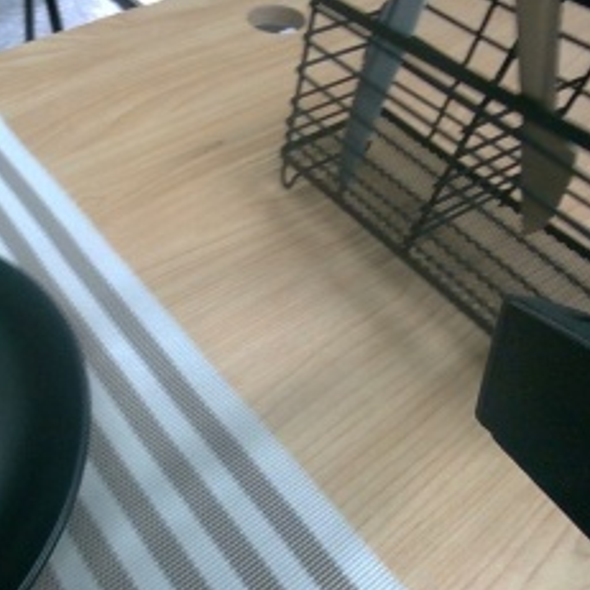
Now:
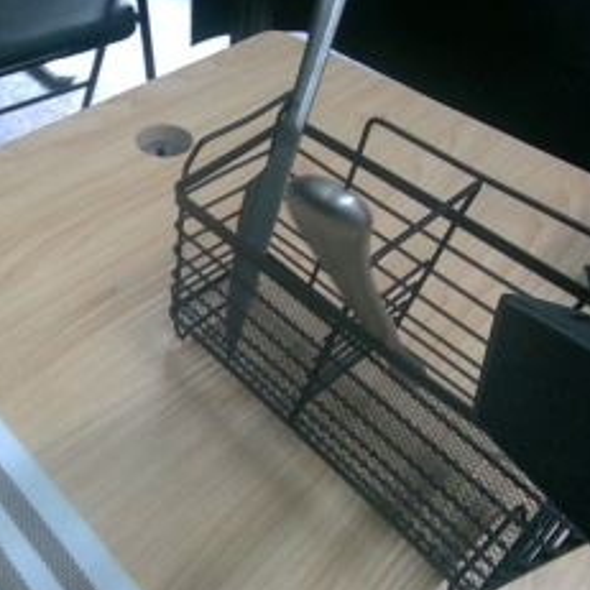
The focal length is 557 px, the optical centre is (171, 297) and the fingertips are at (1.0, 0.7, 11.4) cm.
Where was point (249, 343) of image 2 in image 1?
[362, 183]
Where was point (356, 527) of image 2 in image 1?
[461, 367]
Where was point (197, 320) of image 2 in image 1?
[309, 164]
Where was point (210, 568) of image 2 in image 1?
[307, 383]
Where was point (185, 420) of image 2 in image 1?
[288, 257]
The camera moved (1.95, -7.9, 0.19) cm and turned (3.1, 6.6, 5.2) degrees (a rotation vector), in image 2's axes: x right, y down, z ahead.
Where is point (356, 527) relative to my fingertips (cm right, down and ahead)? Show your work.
In image 1: (461, 367)
Lens distortion: small
Corrected for the turn = (461, 367) rotated by (-3.1, -6.6, -5.2) degrees = (392, 371)
Shift in y = 371 - 527 = -156 px
Pixels from centre = 371 - 297 = 74 px
Depth = (focal length · move down - pixels from centre · move ahead) / shift = (557 · (-7.9) - 74 · 0.19) / (-156) = (-4400.3 - 14.06) / (-156) = -4414.36 / (-156) = 28.3 cm
Right of the camera ≈ 9.5 cm
Down from the camera ≈ 11.8 cm
Offset = (right, down, depth) - fingertips = (9.5, 11.8, 28.3) - (1.0, 0.7, 11.4) = (8.5, 11.1, 16.9) cm
Between the fingers? no
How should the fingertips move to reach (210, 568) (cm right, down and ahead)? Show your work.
In image 1: (307, 383)
Lens distortion: small
Corrected for the turn = (307, 383) rotated by (-3.1, -6.6, -5.2) degrees = (250, 402)
Shift in y = 402 - 568 = -166 px
Pixels from centre = 402 - 297 = 105 px
Depth = (focal length · move down - pixels from centre · move ahead) / shift = (557 · (-7.9) - 105 · 0.19) / (-166) = (-4400.3 - 19.95) / (-166) = -4420.25 / (-166) = 26.6 cm
Right of the camera ≈ 1.9 cm
Down from the camera ≈ 13.1 cm
Offset = (right, down, depth) - fingertips = (1.9, 13.1, 26.6) - (1.0, 0.7, 11.4) = (0.9, 12.4, 15.2) cm
Between the fingers? no
